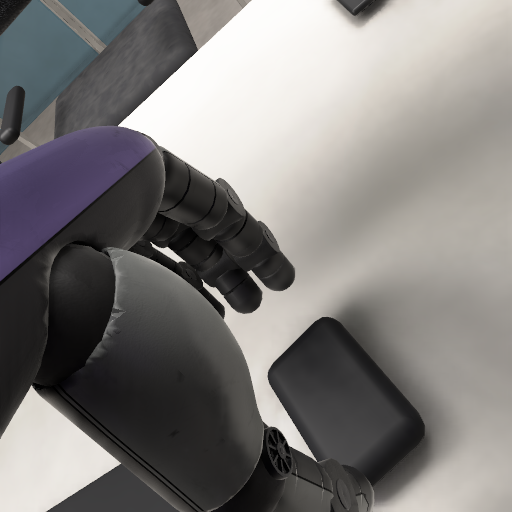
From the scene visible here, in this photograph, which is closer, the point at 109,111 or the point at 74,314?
the point at 74,314

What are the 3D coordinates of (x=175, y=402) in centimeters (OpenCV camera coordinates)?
(-2.2, 4.0, 13.1)

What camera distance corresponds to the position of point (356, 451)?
287mm

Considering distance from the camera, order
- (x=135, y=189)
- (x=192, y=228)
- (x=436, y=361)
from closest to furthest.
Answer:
1. (x=135, y=189)
2. (x=192, y=228)
3. (x=436, y=361)

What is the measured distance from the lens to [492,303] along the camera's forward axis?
1.000 ft

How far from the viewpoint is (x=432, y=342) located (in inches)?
12.46

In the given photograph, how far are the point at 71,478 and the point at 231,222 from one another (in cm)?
33.7

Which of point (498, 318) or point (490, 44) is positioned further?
point (490, 44)

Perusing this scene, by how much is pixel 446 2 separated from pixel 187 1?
2.778m

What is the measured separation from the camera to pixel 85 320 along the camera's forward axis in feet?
0.395

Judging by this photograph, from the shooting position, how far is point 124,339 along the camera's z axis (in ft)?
0.406

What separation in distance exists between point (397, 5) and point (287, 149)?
185mm

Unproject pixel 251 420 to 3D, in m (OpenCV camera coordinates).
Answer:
(-0.001, 0.052, 0.153)

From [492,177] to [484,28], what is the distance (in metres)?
0.155

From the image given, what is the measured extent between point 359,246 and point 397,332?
0.266 ft

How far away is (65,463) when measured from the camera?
0.480 m

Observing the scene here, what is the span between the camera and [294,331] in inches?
15.21

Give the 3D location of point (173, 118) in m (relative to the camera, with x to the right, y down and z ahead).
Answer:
(-0.115, -0.192, 0.674)

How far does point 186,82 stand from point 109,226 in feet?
1.981

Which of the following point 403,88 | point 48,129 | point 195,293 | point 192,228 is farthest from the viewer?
point 48,129

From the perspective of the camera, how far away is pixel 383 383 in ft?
0.987

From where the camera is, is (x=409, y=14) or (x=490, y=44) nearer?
(x=490, y=44)

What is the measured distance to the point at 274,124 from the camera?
527mm
